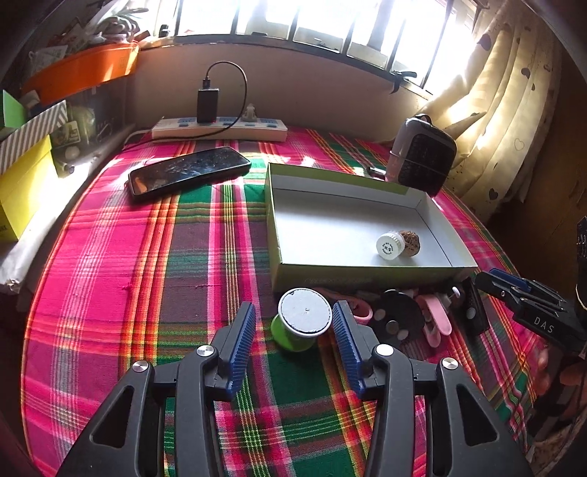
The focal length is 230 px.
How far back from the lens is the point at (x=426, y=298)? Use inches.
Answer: 6.9 in
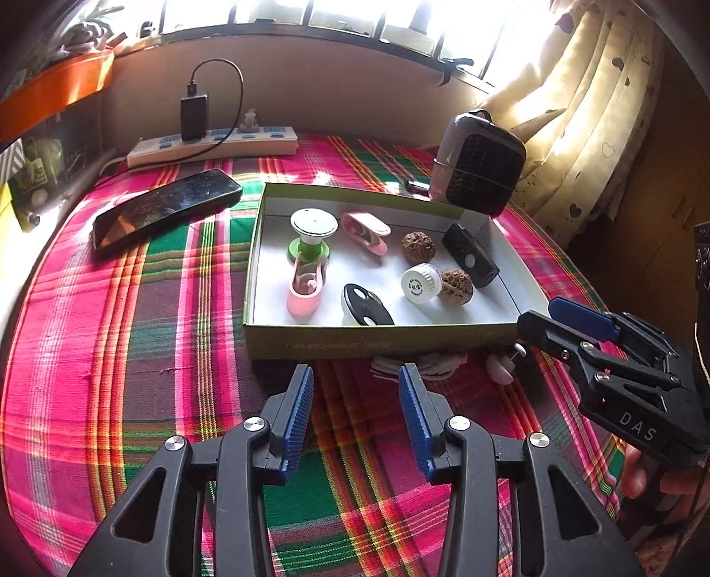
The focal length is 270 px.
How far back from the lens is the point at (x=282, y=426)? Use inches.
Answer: 3.1 in
